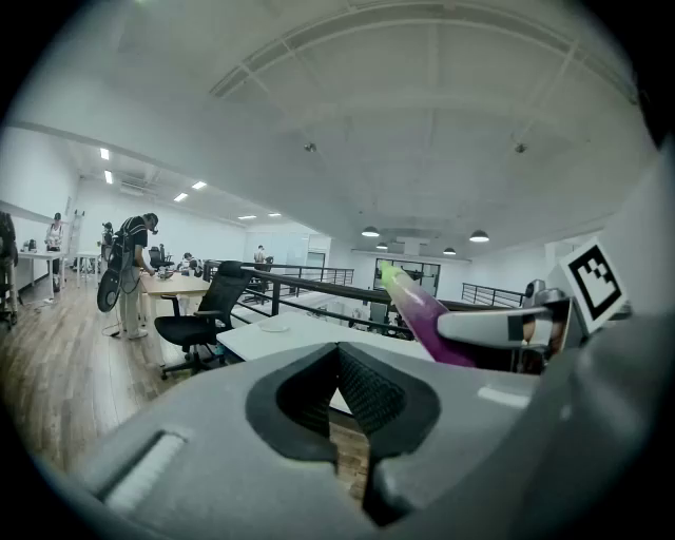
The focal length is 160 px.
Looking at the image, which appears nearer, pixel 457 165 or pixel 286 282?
pixel 286 282

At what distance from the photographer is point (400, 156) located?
2.918 meters

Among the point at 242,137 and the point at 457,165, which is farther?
the point at 457,165

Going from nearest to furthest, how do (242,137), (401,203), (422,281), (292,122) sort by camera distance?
(242,137), (292,122), (401,203), (422,281)

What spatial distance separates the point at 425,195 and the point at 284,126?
4.091 meters

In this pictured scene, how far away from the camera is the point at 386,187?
13.603 feet

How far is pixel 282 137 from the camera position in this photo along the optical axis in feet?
8.282

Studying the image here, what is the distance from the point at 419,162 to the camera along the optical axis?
9.774 ft

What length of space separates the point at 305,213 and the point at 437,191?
3.749 metres

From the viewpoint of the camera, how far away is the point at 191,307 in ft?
6.743

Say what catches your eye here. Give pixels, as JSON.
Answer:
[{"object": "eggplant", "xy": [422, 313]}]

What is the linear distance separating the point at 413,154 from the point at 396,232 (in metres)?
4.710

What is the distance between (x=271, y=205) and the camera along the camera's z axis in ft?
9.831

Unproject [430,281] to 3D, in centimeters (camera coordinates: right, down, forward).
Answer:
(515.0, 71.6, 807.1)

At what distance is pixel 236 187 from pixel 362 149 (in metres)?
2.561

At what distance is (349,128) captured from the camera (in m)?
2.353

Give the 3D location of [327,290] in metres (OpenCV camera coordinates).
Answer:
(-0.079, 0.172, 1.210)

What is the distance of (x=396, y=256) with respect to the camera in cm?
847.3
